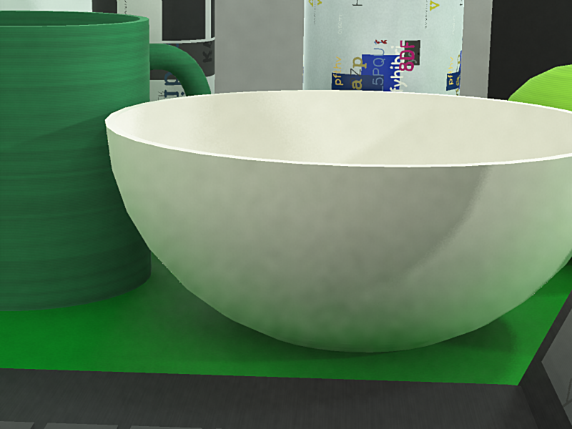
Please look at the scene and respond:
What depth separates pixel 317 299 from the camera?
318 millimetres

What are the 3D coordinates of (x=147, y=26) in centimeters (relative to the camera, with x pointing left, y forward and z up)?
(4.8, 40.9, 6.5)

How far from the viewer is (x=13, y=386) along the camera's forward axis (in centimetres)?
28.9

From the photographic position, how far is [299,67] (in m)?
3.35

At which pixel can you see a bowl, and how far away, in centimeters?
[350,220], 29.9 centimeters

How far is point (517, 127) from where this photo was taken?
1.378ft

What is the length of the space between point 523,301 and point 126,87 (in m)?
0.15

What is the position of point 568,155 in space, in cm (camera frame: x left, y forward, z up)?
(-7.5, 31.5, 1.6)

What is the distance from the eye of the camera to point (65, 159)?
15.00 inches

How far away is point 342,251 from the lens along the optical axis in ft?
1.00

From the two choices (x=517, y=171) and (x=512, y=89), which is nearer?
(x=517, y=171)

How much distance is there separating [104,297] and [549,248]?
0.15 metres

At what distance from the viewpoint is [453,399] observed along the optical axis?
0.28m

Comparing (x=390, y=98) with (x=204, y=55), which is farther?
(x=204, y=55)

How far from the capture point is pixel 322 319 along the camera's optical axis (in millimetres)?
325

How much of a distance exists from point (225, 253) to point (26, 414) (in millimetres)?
73

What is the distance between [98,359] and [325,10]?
0.18 metres

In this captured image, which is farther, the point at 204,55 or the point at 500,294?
the point at 204,55
